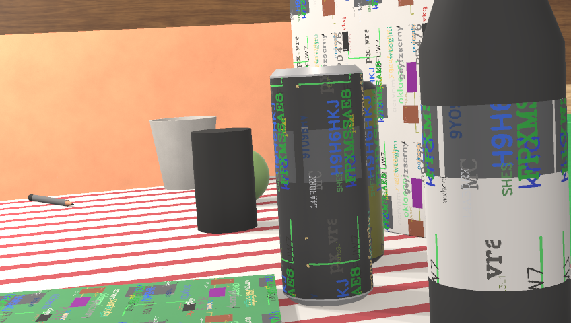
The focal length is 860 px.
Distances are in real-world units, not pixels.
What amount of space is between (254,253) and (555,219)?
1.047ft

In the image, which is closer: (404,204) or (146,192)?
(404,204)

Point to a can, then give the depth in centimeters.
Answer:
(322, 184), 47.0 centimeters

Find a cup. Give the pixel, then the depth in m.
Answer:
[178,148], 0.996 m

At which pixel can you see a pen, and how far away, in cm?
(50, 200), 95.3 cm

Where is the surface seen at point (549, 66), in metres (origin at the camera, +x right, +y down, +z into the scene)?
(0.104, -0.038, 0.339)

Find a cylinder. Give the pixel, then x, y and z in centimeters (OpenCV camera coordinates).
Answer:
[224, 180], at (-5.1, 1.5, 71.5)

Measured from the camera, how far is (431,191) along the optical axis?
0.360 metres

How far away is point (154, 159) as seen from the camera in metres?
1.207

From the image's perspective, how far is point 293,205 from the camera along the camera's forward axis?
0.478m

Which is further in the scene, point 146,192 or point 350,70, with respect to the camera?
point 146,192

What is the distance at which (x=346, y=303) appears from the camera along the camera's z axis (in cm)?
48.3

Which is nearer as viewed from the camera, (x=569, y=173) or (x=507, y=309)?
(x=507, y=309)

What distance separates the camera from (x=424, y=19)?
0.627 meters

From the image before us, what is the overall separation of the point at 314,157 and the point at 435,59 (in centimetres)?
13.5

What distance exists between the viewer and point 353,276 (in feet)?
1.574

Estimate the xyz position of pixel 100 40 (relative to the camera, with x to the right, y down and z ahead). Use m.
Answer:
(-0.253, -0.166, 1.174)

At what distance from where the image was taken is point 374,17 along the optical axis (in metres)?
0.667

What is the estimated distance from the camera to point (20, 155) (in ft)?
3.809

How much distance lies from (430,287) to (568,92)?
1.630 metres

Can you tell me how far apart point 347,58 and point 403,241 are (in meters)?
0.157
